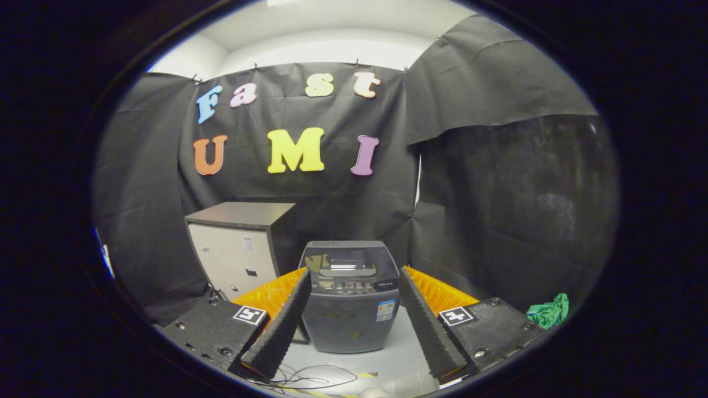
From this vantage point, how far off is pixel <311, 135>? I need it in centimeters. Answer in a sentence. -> From where the picture was taken, pixel <311, 135> is about 100.4 cm away.
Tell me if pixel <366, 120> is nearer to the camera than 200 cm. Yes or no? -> yes
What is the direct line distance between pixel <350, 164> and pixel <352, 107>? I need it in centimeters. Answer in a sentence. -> The direct distance between pixel <350, 164> and pixel <352, 107> works out to 43.9 cm.
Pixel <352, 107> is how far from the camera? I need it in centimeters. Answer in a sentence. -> In camera coordinates, pixel <352, 107> has a depth of 99.8 cm.
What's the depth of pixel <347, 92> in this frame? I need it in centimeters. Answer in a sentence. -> Along the camera's viewing axis, pixel <347, 92> is 97.4 cm out.
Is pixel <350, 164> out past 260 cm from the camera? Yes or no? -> no
